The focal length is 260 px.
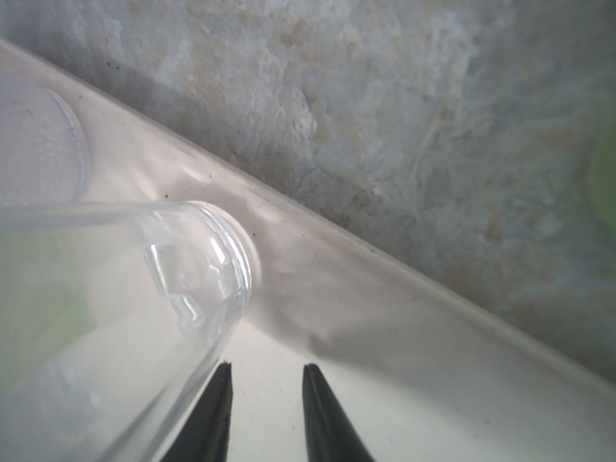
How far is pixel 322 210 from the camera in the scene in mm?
93

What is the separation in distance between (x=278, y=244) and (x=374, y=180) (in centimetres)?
3.9

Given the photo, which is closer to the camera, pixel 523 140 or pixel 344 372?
pixel 523 140

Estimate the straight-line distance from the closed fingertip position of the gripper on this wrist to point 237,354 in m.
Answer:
0.030

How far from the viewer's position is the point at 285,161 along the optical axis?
9.1 cm

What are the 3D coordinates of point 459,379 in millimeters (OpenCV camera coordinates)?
(50, 47, 96)

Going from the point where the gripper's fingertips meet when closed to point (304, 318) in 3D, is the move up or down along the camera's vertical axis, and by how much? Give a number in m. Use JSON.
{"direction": "up", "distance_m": 0.018}

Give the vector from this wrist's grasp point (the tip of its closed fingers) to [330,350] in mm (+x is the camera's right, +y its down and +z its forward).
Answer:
(24, -6, 12)

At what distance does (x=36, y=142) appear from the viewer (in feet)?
0.268

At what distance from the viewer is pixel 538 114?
2.96 inches

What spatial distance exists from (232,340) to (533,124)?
0.123m

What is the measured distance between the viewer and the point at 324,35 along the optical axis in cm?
7.8

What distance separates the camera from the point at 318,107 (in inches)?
3.30

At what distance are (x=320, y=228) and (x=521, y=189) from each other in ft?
0.181

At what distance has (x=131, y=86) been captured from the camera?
3.70 inches

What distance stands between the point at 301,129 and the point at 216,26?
0.140 feet

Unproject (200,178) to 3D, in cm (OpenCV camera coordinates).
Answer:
(-4.2, -1.9, 9.5)

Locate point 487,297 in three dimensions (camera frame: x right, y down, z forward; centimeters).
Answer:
(5.4, 1.9, 9.0)

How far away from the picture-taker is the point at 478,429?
10.0 centimetres

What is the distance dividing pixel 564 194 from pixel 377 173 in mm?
46

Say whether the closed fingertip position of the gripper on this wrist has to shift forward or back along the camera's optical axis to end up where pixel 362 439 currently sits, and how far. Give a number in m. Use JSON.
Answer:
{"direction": "forward", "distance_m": 0.021}

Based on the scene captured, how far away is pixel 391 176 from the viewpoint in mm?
86

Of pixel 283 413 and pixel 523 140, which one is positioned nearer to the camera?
pixel 523 140

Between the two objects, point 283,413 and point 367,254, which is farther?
point 283,413
